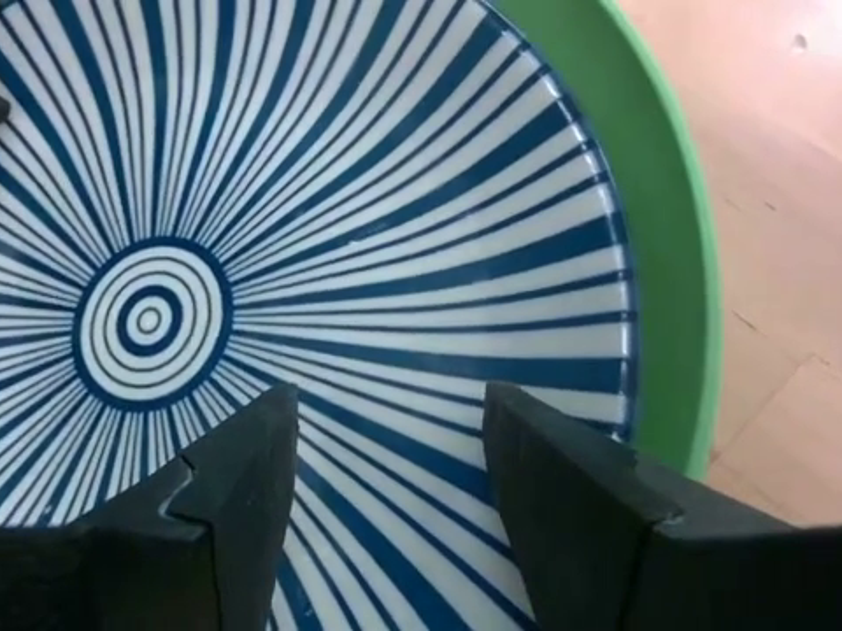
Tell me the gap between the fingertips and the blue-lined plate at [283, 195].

2.9 in.

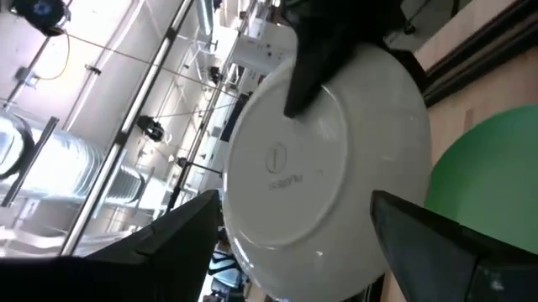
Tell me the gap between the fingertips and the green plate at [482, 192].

12.6 in.

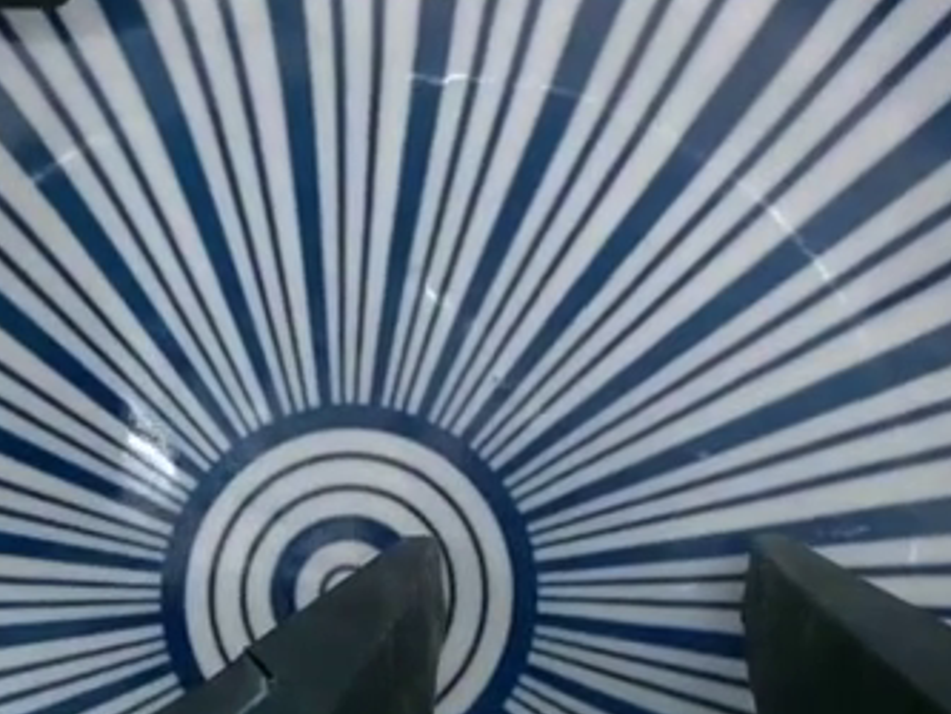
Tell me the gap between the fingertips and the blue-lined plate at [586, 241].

1.7 in.

